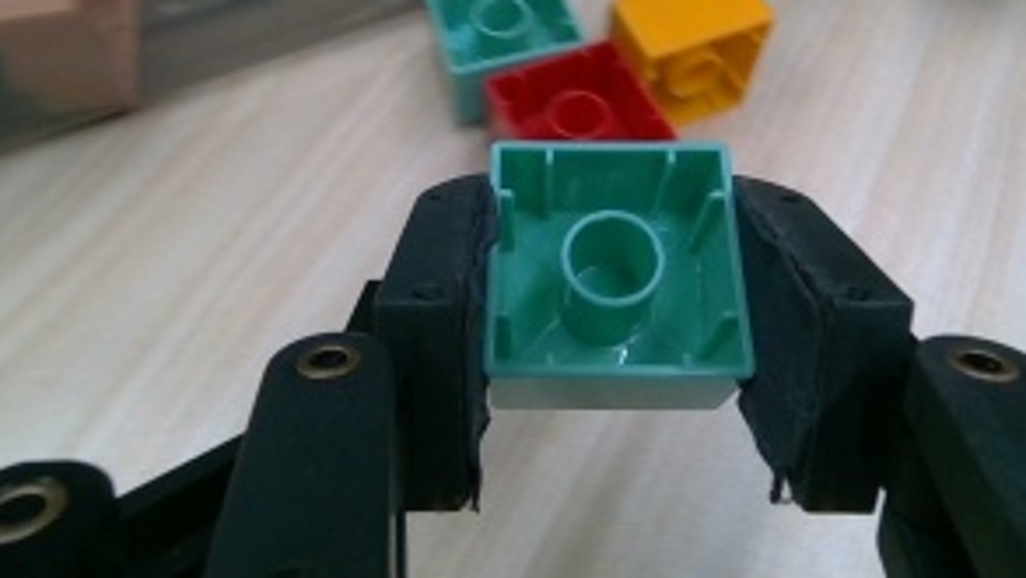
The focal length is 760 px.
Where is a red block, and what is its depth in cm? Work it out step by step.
Location: (576, 96)
Endpoints: (488, 91), (646, 91)
Size in the image = 646 − 488 = 158 px
Physical size ≈ 3.5 cm
Depth = focal length × physical size / size in the image = 760 × 3.5 / 158 = 16.8 cm
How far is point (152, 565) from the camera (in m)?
0.062
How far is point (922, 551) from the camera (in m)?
0.067
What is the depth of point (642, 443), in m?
0.151
